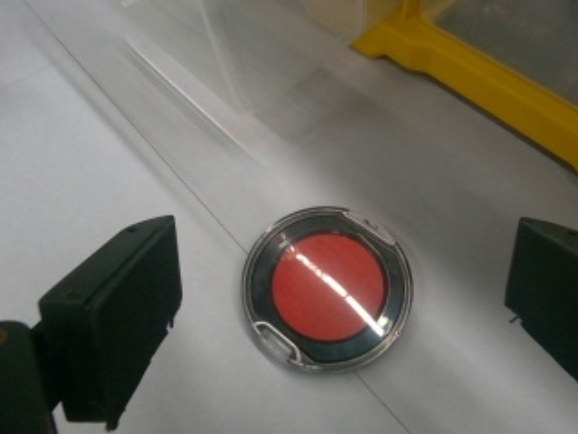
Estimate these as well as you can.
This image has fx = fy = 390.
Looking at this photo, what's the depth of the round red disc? 0.142 m.
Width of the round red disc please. 0.040 m.
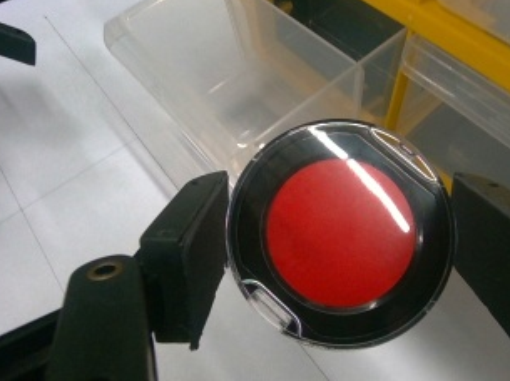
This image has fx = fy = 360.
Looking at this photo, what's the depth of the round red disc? 0.082 m.
